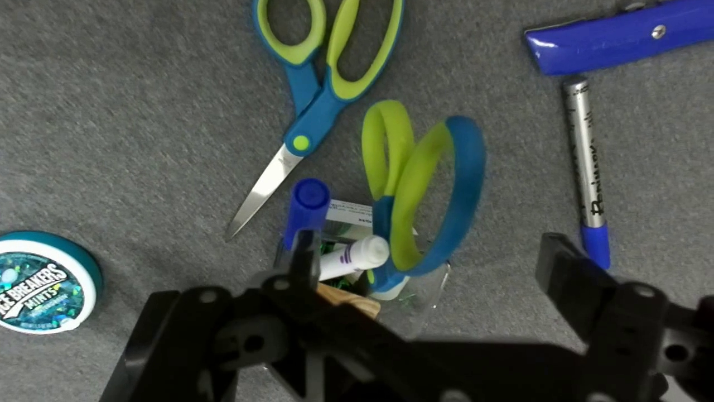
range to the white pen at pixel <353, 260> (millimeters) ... 203
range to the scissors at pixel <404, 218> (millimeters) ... 181
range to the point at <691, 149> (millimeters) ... 323
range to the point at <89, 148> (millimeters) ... 261
